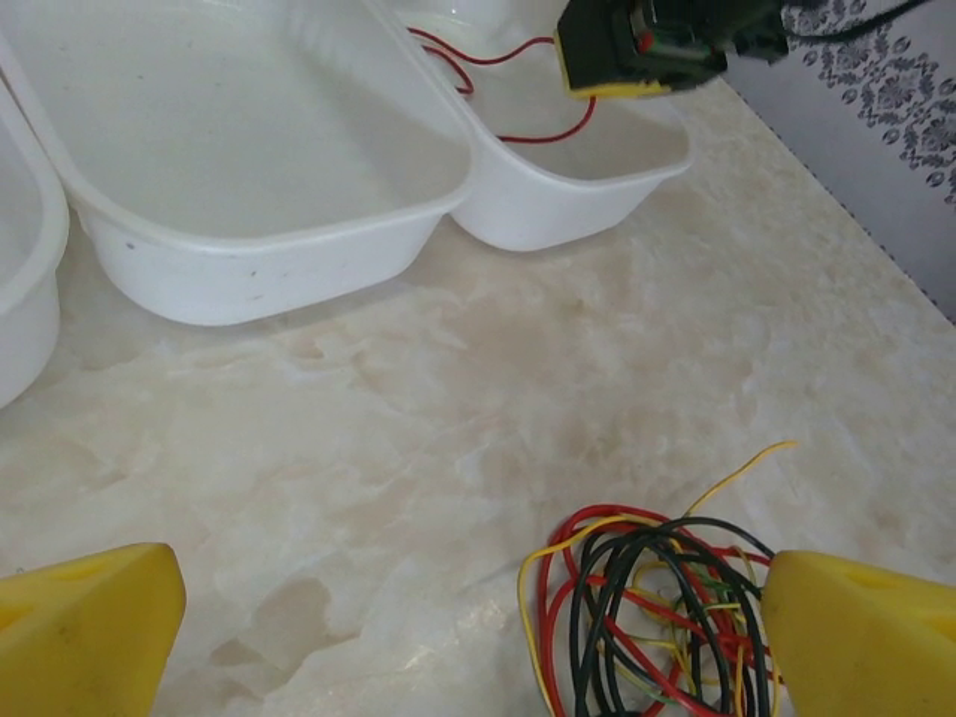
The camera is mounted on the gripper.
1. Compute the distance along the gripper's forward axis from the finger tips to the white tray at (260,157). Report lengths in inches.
9.3 inches
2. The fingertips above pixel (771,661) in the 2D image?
yes
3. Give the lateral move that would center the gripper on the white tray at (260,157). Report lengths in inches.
4.2 inches to the left
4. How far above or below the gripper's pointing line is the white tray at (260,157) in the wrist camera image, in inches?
1.4 inches up
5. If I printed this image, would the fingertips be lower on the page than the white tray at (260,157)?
yes
